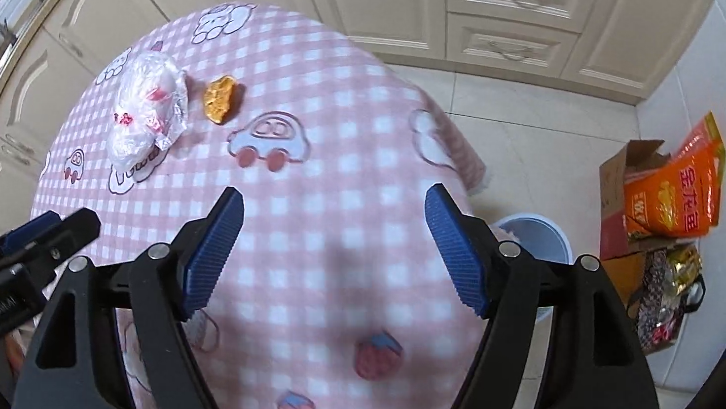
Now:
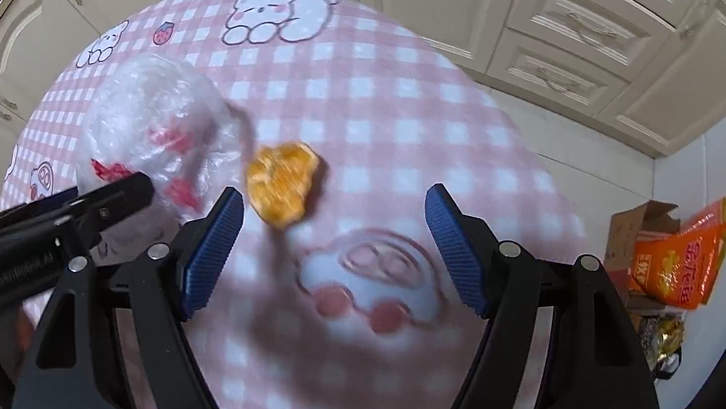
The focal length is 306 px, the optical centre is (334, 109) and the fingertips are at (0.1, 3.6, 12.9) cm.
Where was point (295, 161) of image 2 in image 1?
[226, 86]
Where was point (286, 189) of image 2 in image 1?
[222, 102]
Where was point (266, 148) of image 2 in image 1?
[213, 83]
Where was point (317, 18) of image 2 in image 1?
[243, 17]
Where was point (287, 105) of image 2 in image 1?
[226, 66]
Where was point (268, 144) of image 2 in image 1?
[214, 81]
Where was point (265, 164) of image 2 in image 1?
[213, 93]
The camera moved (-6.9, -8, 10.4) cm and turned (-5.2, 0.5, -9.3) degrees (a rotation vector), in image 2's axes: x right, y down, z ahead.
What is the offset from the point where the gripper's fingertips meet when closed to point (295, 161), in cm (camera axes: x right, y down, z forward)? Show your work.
Match in image 1: (226, 86)
Lens distortion: small
With the camera's turn undone = (226, 86) rotated by (5.2, -0.5, 9.3) degrees = (229, 40)
Parallax in y = 40 - 161 = -121 px
Pixels from centre = 40 - 109 = -69 px
Depth = (focal length × move down - pixels from centre × move ahead) / parallax = (306 × (-8) - (-69) × 10.4) / (-121) = (-2448 - (-717.6)) / (-121) = -1730.4 / (-121) = 14.3 cm
Right of the camera = (x - centre x) × depth / focal length = (295 - 334) × 14.3 / 306 = -1.8 cm
Down from the camera = (y - centre y) × depth / focal length = (161 - 109) × 14.3 / 306 = 2.4 cm
From the fingertips = (right, down, depth) - fingertips = (-1.8, 2.4, 14.3) - (0.1, 3.6, 12.9) = (-1.9, -1.2, 1.4) cm
Would closing now pinch that exact spot? no
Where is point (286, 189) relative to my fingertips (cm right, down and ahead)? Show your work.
Match in image 1: (222, 102)
Lens distortion: small
With the camera's turn undone = (222, 102) rotated by (5.2, -0.5, 9.3) degrees = (223, 56)
Parallax in y = 56 - 189 = -133 px
Pixels from centre = 56 - 109 = -53 px
Depth = (focal length × move down - pixels from centre × move ahead) / parallax = (306 × (-8) - (-53) × 10.4) / (-133) = (-2448 - (-551.2)) / (-133) = -1896.8 / (-133) = 14.3 cm
Right of the camera = (x - centre x) × depth / focal length = (286 - 334) × 14.3 / 306 = -2.2 cm
Down from the camera = (y - centre y) × depth / focal length = (189 - 109) × 14.3 / 306 = 3.7 cm
From the fingertips = (right, down, depth) - fingertips = (-2.2, 3.7, 14.3) - (0.1, 3.6, 12.9) = (-2.3, 0.1, 1.4) cm
Would closing now pinch that exact spot? maybe
